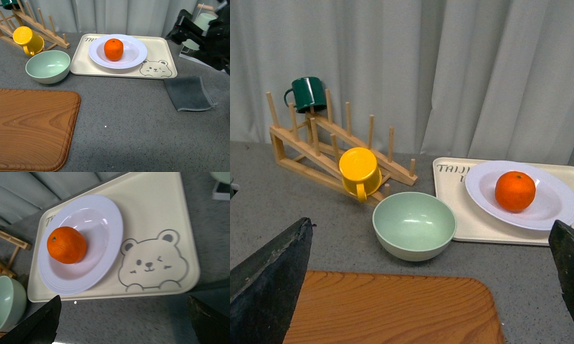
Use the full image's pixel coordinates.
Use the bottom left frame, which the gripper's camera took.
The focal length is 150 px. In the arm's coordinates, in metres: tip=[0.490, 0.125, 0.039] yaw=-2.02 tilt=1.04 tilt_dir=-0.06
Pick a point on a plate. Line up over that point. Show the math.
Plate: pixel (107, 228)
Going straight down, the gripper lands at: (169, 315)
Gap right in the picture ≈ -0.090 m
Gap up in the picture ≈ 0.165 m
Picture right, in the arm's axes = (cos(yaw), sin(yaw)) = (cos(-2.02), sin(-2.02)) = (-0.434, -0.901)
Picture up, in the arm's axes = (-sin(yaw), cos(yaw)) = (0.901, -0.434)
Move = gap right × picture right + gap up × picture up = -0.090 × (-0.434, -0.901) + 0.165 × (0.901, -0.434) = (0.188, 0.009) m
Goal = tip + move = (0.490, 0.125) + (0.188, 0.009) = (0.678, 0.134) m
Length of the move = √(0.188² + 0.009²) = 0.188 m
Lined up already (within 0.02 m)? 0.188 ≥ 0.02, so no
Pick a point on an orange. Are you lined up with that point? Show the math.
Orange: pixel (67, 245)
Going straight down, the gripper lands at: (169, 315)
Gap right in the picture ≈ -0.152 m
Gap up in the picture ≈ 0.127 m
Picture right, in the arm's axes = (cos(yaw), sin(yaw)) = (cos(-2.02), sin(-2.02)) = (-0.434, -0.901)
Picture up, in the arm's axes = (-sin(yaw), cos(yaw)) = (0.901, -0.434)
Move = gap right × picture right + gap up × picture up = -0.152 × (-0.434, -0.901) + 0.127 × (0.901, -0.434) = (0.180, 0.082) m
Goal = tip + move = (0.490, 0.125) + (0.180, 0.082) = (0.670, 0.207) m
Length of the move = √(0.180² + 0.082²) = 0.198 m
Lined up (within 0.02 m)? 0.198 ≥ 0.02, so no
